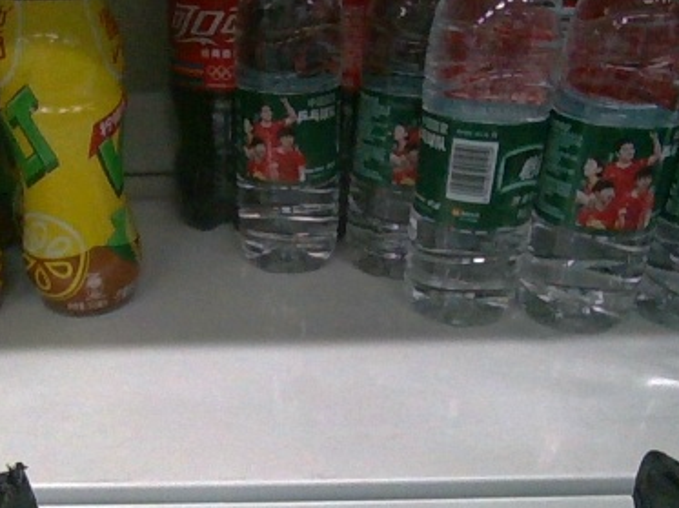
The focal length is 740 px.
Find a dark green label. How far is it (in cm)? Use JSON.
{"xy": [479, 168], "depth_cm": 35.8}
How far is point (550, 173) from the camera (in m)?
0.37
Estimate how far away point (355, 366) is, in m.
0.38
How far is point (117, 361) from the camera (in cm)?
38.0
